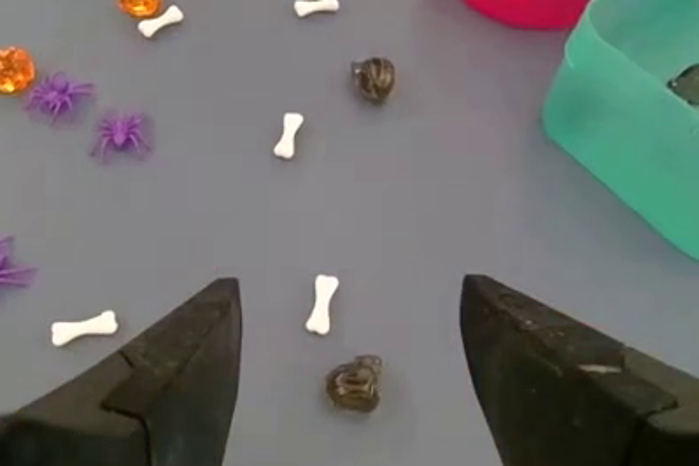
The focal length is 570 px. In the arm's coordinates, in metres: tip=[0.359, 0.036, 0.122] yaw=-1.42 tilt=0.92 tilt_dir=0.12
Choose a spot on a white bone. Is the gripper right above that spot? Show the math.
White bone: at (100, 324)
Going straight down, the gripper lands at: (309, 439)
Offset right in the picture ≈ -0.083 m
Offset up in the picture ≈ 0.040 m
Picture right, in the arm's axes = (cos(yaw), sin(yaw)) = (cos(-1.42), sin(-1.42)) = (0.150, -0.989)
Picture up, in the arm's axes = (-sin(yaw), cos(yaw)) = (0.989, 0.150)
Move = offset right * picture right + offset up * picture up = -0.083 * (0.150, -0.989) + 0.040 * (0.989, 0.150) = (0.027, 0.088) m
Goal = tip + move = (0.359, 0.036) + (0.027, 0.088) = (0.386, 0.124) m
Distance to move = sqrt(0.027^2 + 0.088^2) = 0.092 m
Lined up (within 0.02 m)? 0.092 >= 0.02, so no
